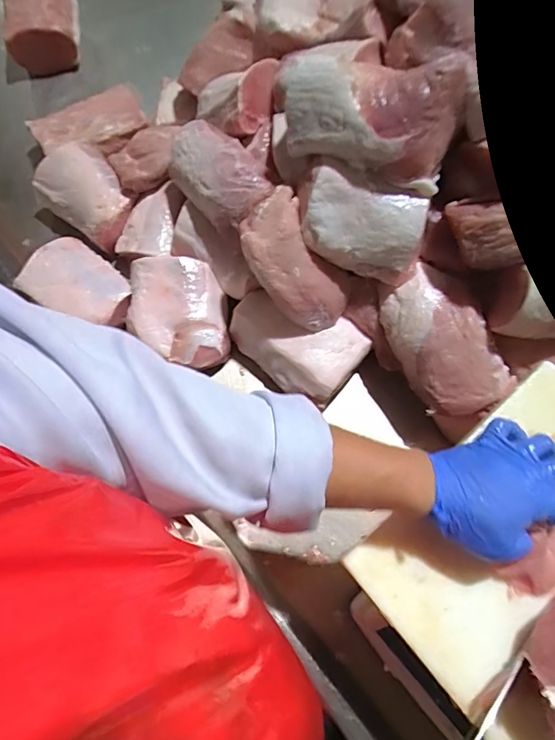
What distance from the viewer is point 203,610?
0.273 meters

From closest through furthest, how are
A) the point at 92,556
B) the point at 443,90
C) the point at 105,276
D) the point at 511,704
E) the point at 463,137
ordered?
the point at 92,556, the point at 511,704, the point at 443,90, the point at 463,137, the point at 105,276

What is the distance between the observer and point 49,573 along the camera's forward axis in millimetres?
174

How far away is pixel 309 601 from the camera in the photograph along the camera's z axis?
0.553m

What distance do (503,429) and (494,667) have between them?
200 mm

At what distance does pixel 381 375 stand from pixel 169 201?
43.2 centimetres

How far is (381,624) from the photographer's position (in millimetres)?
489

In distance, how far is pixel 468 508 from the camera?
0.356 meters

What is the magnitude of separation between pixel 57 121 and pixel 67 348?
27.58 inches

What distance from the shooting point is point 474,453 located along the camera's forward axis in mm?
401

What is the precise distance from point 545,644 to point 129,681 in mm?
323

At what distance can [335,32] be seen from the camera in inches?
27.02

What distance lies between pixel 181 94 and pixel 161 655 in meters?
0.902

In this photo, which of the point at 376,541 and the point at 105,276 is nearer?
the point at 376,541

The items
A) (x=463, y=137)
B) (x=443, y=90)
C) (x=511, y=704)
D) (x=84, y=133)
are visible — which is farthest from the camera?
(x=84, y=133)

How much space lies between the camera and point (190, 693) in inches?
9.07

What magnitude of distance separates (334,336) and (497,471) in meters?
0.278

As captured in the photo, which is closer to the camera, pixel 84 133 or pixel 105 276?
pixel 105 276

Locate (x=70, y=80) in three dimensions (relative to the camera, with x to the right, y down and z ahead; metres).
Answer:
(-0.428, -0.599, 0.911)

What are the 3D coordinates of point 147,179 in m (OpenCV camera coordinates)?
(-0.198, -0.290, 0.670)

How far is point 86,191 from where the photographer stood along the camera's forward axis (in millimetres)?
673

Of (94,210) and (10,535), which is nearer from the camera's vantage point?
(10,535)

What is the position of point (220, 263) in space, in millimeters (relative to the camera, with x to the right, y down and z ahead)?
(-83, -156, 647)
